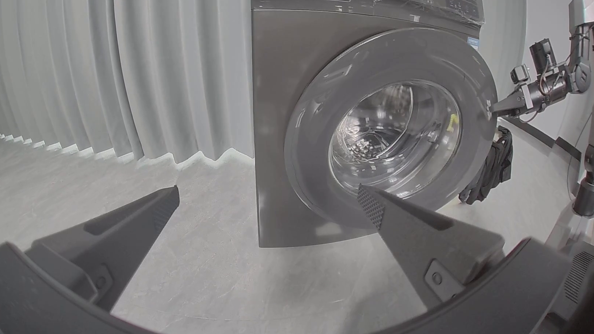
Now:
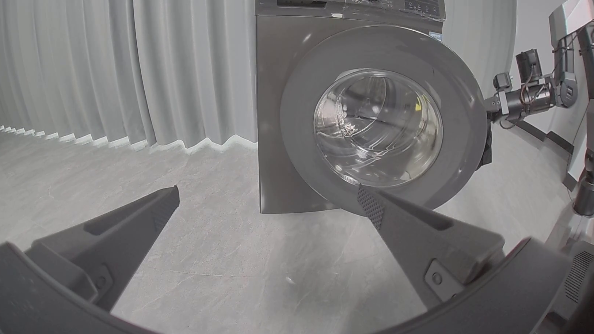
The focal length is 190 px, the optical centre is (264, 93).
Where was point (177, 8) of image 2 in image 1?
[163, 5]
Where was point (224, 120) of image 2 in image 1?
[217, 133]
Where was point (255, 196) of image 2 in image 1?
[253, 224]
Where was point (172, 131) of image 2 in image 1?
[161, 143]
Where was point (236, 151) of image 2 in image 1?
[231, 167]
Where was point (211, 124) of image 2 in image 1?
[203, 136]
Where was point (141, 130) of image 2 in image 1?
[127, 142]
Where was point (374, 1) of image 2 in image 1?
out of view
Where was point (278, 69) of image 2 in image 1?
[283, 85]
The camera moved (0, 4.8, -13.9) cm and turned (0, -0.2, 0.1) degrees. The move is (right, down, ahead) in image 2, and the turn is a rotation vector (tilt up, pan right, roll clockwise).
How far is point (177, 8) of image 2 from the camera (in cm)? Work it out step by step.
In image 1: (163, 5)
Lens distortion: too large to triangulate
Depth by eye ≈ 88.2 cm
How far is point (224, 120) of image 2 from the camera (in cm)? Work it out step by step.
In image 1: (217, 133)
Lens distortion: small
With the camera's turn undone = (217, 133) rotated by (0, 0.2, -0.1) degrees = (218, 133)
Shift in y = 133 - 120 = 13 px
Pixels from centre = 133 - 93 = 40 px
Depth = (focal length · move down - pixels from centre · move ahead) / shift = (190 · 4.8 - 40 · (-13.9)) / 13 = (912 - (-556)) / 13 = 1468 / 13 = 112.9 cm
